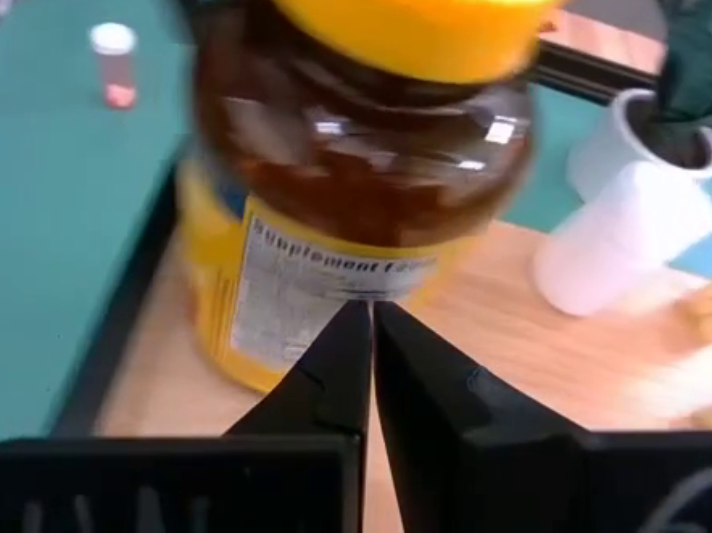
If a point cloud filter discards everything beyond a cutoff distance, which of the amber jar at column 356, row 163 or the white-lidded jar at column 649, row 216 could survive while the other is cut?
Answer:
the amber jar
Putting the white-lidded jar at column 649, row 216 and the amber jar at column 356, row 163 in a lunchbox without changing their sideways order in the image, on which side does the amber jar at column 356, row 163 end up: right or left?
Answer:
left
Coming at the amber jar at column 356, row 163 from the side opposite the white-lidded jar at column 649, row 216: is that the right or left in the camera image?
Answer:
left
